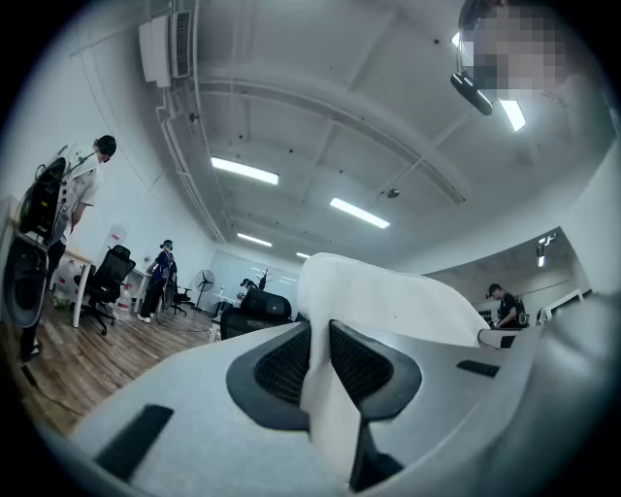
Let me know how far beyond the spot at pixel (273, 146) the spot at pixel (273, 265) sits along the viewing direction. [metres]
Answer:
3.11
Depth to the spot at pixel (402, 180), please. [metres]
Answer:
2.45
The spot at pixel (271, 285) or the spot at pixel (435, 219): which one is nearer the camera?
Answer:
spot at pixel (435, 219)
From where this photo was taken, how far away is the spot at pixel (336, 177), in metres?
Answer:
2.87
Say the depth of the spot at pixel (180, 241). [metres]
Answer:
3.17
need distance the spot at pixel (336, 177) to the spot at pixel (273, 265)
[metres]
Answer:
3.98
